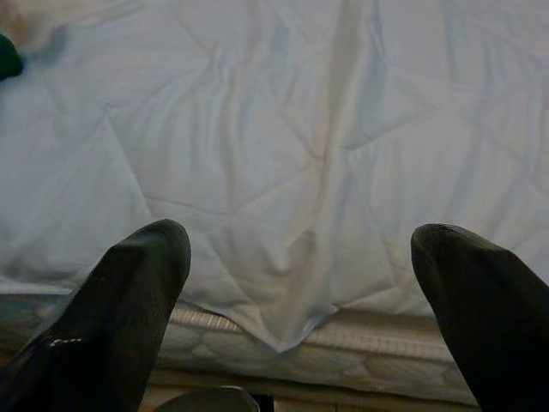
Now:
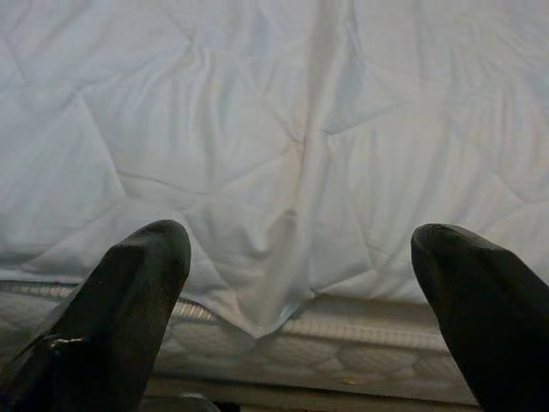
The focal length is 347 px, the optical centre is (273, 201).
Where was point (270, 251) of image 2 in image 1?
[291, 270]
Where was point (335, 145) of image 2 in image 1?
[357, 160]
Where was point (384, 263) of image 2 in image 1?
[409, 281]
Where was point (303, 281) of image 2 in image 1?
[325, 297]
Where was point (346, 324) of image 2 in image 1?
[372, 336]
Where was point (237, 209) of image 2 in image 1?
[257, 229]
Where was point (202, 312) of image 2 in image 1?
[228, 323]
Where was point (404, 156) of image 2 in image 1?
[430, 168]
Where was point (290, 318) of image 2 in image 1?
[314, 329]
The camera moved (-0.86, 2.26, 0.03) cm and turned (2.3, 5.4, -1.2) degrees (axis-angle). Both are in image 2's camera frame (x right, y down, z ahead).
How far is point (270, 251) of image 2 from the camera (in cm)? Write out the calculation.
Same point in image 1: (291, 270)
Lens distortion: small
Without the rotation = (291, 270) rotated by (-2.3, -5.4, 1.2) degrees = (257, 285)
Parallax in y = 285 - 251 = 34 px
Pixels from centre = 285 - 201 = 84 px
Depth = (focal length * move down - pixels from centre * move ahead) / parallax = (347 * 2.26 - 84 * 0.03) / 34 = (784.22 - 2.52) / 34 = 781.7 / 34 = 23.0 cm
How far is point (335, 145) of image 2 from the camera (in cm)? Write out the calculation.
Same point in image 1: (357, 160)
Lens distortion: small
Without the rotation = (357, 160) rotated by (-2.3, -5.4, 1.2) degrees = (323, 176)
Parallax in y = 176 - 145 = 31 px
Pixels from centre = 176 - 201 = -25 px
Depth = (focal length * move down - pixels from centre * move ahead) / parallax = (347 * 2.26 - (-25) * 0.03) / 31 = (784.22 - (-0.75)) / 31 = 784.97 / 31 = 25.3 cm
